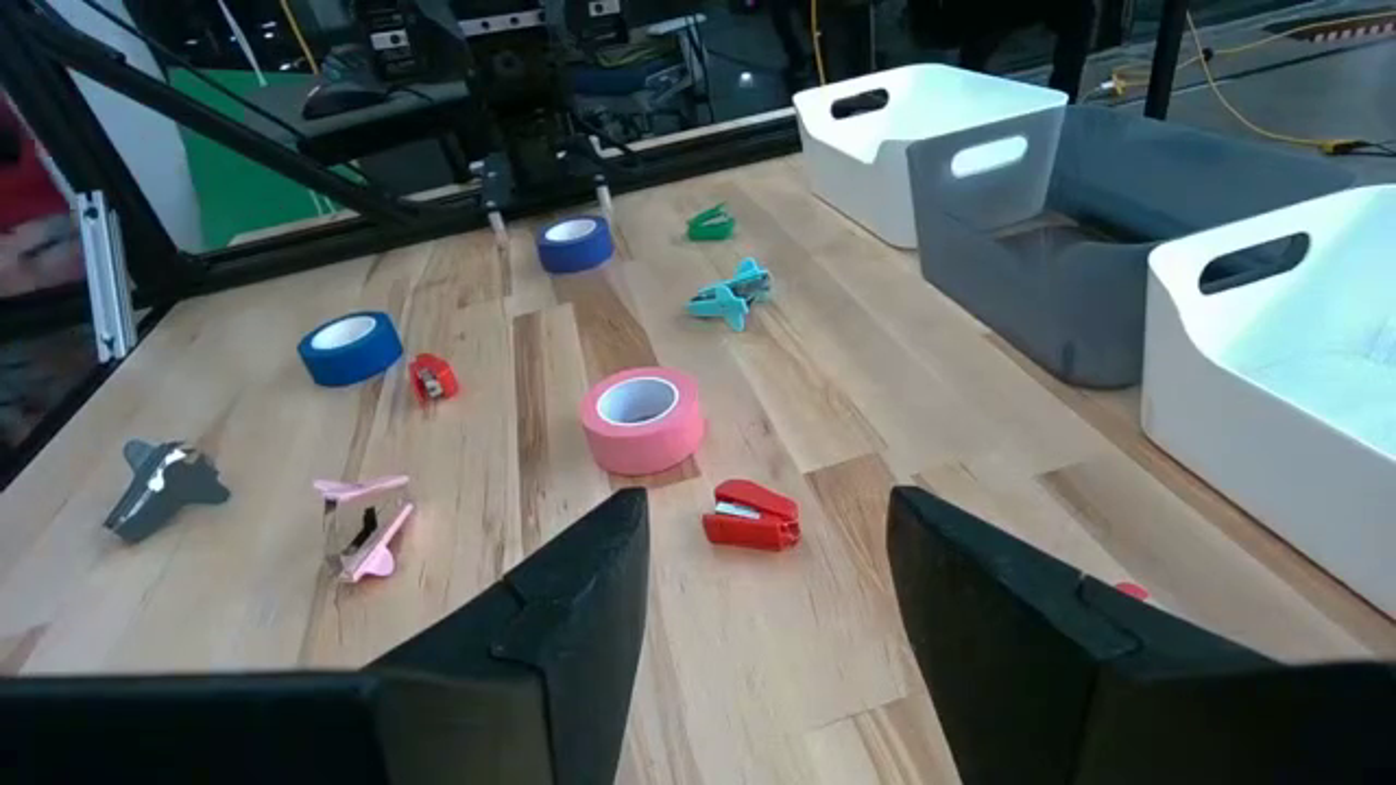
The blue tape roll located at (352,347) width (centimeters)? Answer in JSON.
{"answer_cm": 6.2}
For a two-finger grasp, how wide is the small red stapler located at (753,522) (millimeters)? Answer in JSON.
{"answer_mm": 34}
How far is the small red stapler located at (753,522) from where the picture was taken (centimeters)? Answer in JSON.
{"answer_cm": 29.0}
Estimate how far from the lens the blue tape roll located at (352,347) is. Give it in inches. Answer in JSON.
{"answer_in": 18.4}
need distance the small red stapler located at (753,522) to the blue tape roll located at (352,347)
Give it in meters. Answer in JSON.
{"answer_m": 0.323}
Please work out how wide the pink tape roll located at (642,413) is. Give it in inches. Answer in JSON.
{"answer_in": 2.2}
